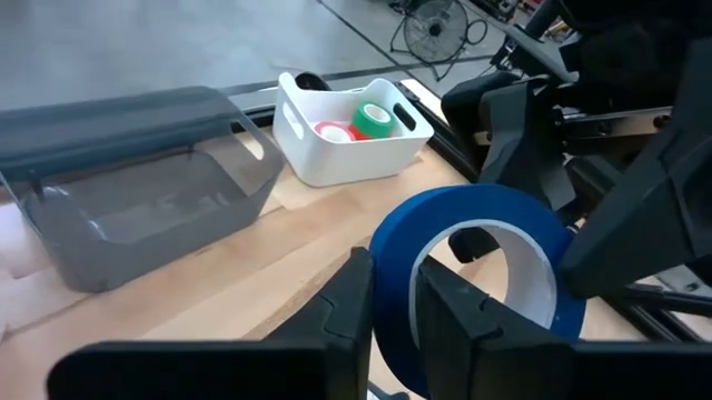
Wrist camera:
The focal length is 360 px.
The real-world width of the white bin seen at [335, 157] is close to 9 in.
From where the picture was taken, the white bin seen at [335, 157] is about 18 in away.
